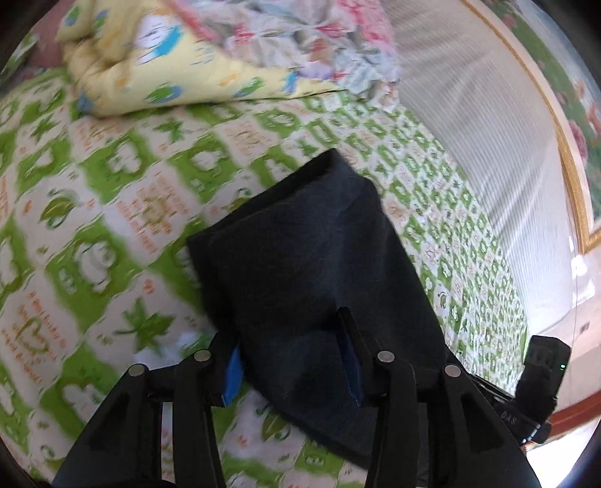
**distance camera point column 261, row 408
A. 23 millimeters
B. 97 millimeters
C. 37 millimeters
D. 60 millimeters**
B

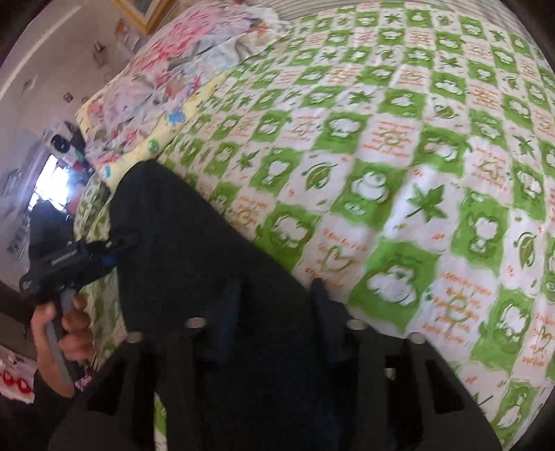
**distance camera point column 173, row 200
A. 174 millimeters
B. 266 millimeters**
A

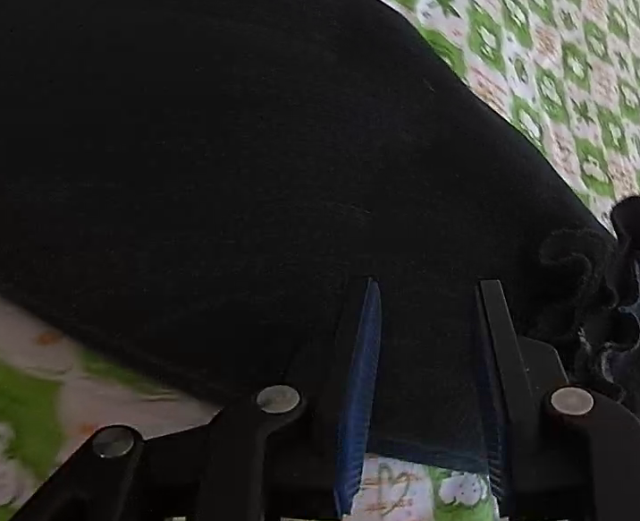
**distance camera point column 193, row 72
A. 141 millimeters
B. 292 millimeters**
A

